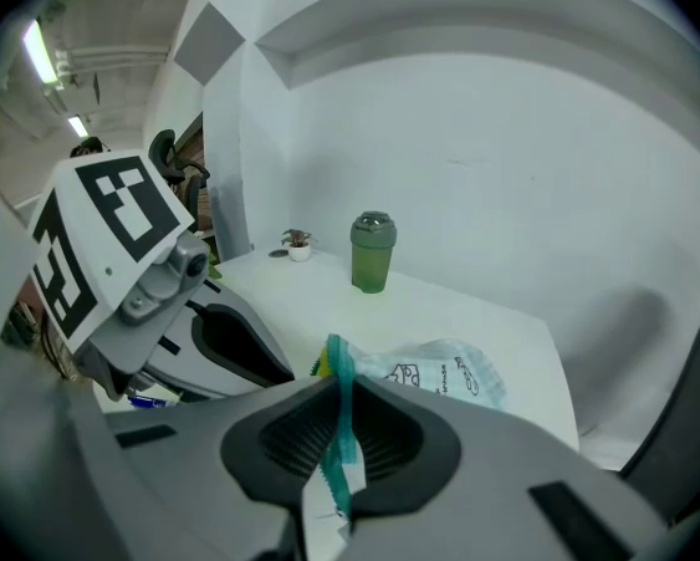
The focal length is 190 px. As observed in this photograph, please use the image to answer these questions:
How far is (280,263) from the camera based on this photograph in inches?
19.32

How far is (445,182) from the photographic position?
0.399 metres

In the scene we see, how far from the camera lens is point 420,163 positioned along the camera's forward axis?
411mm

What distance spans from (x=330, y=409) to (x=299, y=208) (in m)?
0.719

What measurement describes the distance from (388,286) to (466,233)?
24.4 centimetres

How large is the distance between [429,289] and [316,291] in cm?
25.1

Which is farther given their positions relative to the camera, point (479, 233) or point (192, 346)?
point (479, 233)

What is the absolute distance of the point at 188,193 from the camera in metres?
0.385

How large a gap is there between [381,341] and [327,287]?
0.568 feet

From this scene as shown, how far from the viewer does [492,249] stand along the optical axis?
1.288 feet

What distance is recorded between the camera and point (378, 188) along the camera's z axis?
0.497 metres

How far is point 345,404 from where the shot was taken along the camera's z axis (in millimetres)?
101

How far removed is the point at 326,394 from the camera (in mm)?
91

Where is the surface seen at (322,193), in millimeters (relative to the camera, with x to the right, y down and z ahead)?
(-93, -298, 606)

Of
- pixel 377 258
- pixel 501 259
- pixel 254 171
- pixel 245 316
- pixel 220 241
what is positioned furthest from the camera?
pixel 220 241

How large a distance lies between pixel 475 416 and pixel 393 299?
312 mm

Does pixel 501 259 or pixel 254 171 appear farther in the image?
pixel 254 171

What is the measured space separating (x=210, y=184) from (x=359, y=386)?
3.147ft

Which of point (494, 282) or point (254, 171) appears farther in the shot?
point (254, 171)

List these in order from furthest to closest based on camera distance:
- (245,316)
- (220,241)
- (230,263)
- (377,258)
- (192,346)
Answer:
(220,241)
(230,263)
(377,258)
(245,316)
(192,346)

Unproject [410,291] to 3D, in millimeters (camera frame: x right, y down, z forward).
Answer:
(132, 24, 395)

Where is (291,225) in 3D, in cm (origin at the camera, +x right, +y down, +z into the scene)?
(-24.4, -22.9, 75.0)

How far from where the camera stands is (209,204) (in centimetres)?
72.6
